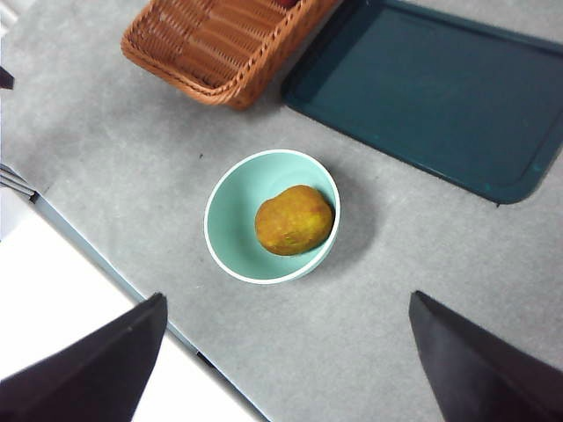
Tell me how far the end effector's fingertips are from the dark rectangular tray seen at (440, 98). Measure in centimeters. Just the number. 32.1
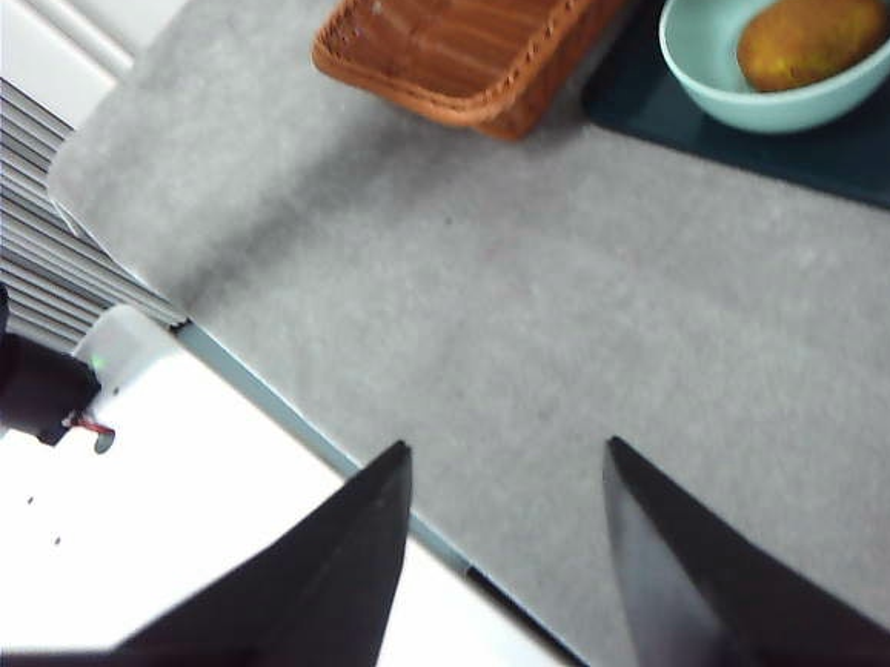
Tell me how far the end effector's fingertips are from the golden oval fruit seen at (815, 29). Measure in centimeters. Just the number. 30.7
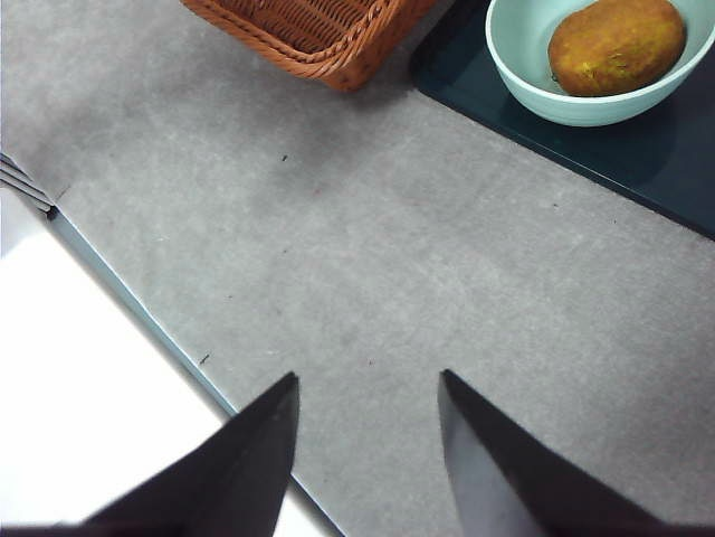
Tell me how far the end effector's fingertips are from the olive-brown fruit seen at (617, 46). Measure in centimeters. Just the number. 25.7
